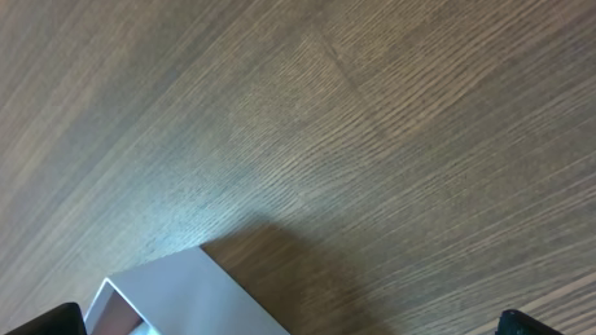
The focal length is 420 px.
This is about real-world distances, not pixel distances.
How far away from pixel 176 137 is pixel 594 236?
0.292m

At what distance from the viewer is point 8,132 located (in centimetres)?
44.6

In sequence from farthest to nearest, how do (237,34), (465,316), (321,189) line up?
(237,34) > (321,189) > (465,316)

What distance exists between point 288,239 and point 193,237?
87 millimetres

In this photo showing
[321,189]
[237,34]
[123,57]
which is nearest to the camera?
[321,189]

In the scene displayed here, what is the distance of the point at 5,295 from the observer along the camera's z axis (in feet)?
1.530

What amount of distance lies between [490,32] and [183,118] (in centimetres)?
23.0

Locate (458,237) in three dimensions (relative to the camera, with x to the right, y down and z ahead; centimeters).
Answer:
(9.7, 4.3, 25.5)

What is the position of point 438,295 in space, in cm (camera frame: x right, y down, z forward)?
(8.8, 8.0, 26.1)

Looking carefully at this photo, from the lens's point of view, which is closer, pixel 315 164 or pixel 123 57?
pixel 315 164

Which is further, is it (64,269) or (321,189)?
(64,269)

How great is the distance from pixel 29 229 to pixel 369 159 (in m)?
0.377

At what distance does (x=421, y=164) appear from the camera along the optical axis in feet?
0.858

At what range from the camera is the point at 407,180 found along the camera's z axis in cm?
26.6

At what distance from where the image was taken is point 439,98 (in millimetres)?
255

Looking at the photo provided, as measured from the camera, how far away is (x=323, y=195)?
292 mm

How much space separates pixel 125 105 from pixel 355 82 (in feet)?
0.692

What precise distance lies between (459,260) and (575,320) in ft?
0.220

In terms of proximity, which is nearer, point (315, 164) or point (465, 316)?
point (465, 316)

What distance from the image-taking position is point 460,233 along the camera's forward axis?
0.254 meters

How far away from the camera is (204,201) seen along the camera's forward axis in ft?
1.105

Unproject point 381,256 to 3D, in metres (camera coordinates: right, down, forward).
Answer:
(0.055, 0.059, 0.276)

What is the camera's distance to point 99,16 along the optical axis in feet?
1.237
